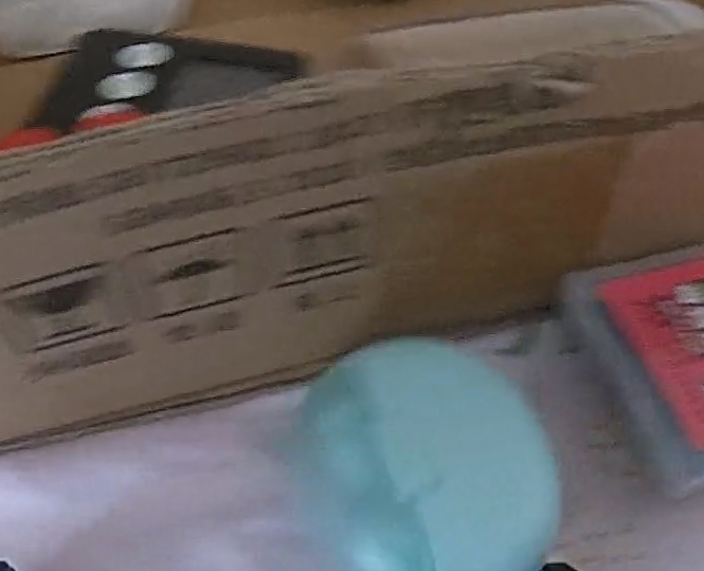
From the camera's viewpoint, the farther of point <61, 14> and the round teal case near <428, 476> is point <61, 14>.
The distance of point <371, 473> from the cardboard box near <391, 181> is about 5.1 cm.
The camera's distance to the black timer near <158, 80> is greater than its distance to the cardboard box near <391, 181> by 6.6 cm.
